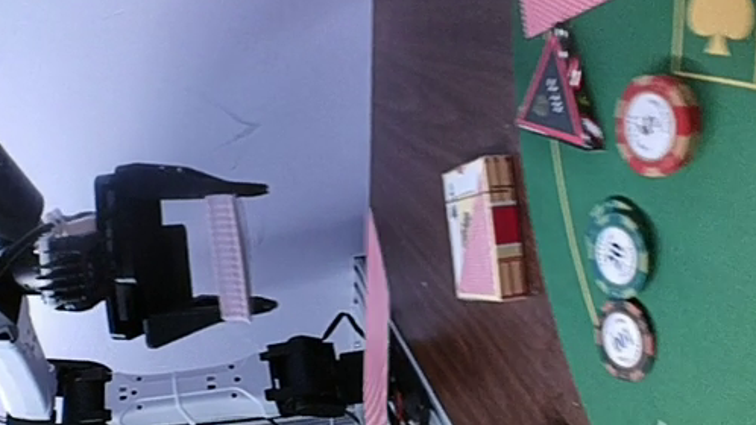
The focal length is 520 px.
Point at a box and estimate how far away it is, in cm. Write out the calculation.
Pixel: (478, 187)
Opposite edges: (478, 159), (493, 301)
Span in pixels = sqrt((493 - 478)^2 + (301 - 159)^2) = 143 px
Real span ≈ 9.0 cm
Depth = focal length * real span / span in pixels = 520 * 9.0 / 143 = 32.7 cm
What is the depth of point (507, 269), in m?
0.309
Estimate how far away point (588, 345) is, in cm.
24.7
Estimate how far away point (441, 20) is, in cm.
39.5
